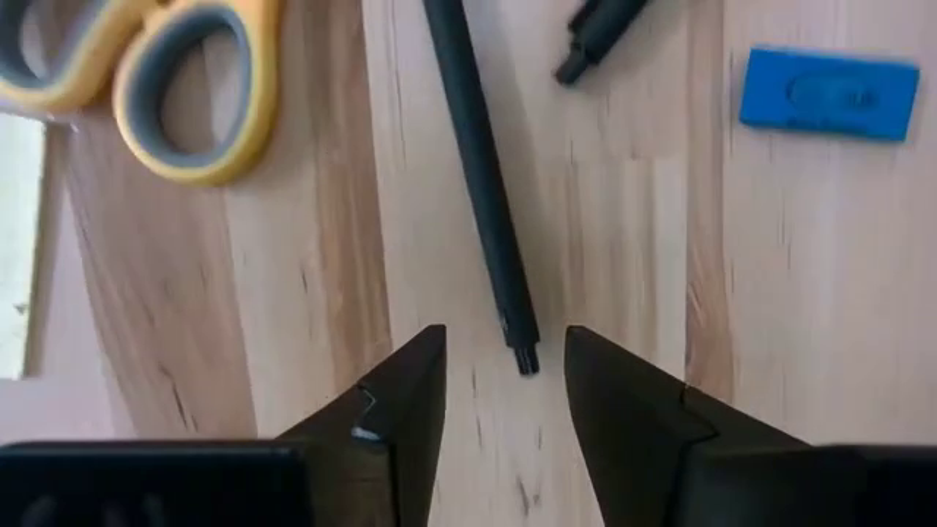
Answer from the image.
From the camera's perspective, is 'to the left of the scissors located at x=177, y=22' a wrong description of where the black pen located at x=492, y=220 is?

yes

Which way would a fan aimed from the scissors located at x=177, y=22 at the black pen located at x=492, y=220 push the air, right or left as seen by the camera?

right

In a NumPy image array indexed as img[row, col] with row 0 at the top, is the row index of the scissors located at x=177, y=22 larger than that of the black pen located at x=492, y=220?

no

